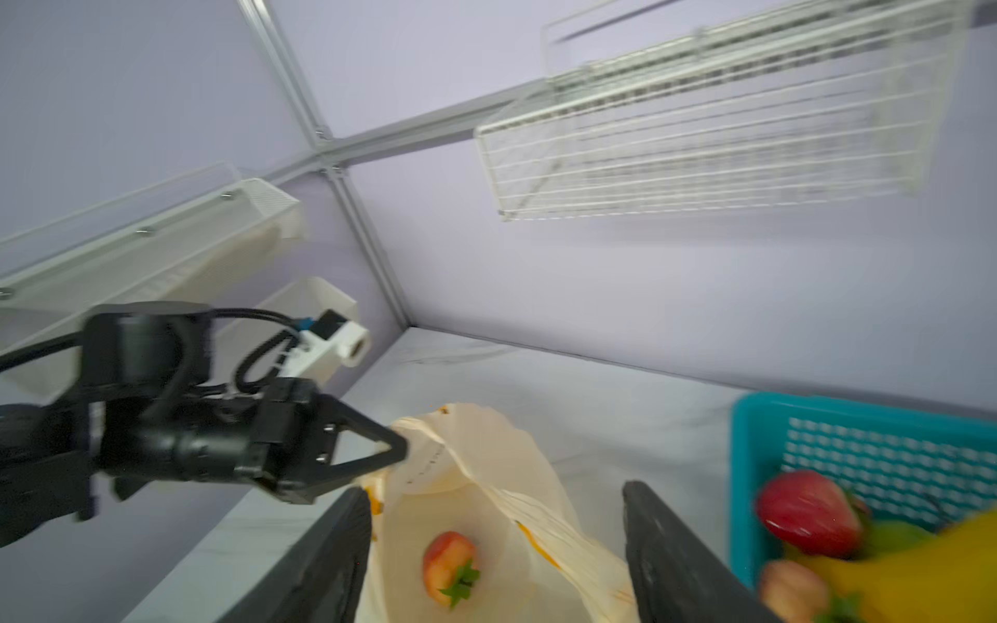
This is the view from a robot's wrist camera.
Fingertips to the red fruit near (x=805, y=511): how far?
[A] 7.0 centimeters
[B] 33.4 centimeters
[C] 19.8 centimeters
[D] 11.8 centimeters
B
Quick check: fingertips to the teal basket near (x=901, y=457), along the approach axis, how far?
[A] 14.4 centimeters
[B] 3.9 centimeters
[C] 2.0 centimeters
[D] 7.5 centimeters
A
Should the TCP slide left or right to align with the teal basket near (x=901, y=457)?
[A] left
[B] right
B
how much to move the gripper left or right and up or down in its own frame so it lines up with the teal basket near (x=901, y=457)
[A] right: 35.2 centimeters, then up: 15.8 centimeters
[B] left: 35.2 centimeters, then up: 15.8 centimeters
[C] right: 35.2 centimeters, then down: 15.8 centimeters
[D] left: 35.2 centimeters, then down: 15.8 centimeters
C
